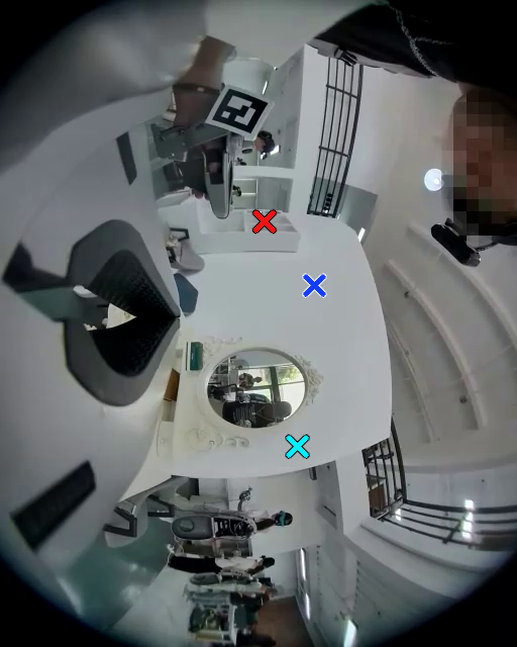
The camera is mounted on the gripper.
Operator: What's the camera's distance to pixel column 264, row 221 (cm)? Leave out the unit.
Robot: 198.2
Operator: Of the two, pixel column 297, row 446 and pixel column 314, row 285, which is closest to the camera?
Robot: pixel column 297, row 446
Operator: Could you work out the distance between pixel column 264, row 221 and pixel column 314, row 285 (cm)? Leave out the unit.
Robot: 134.4
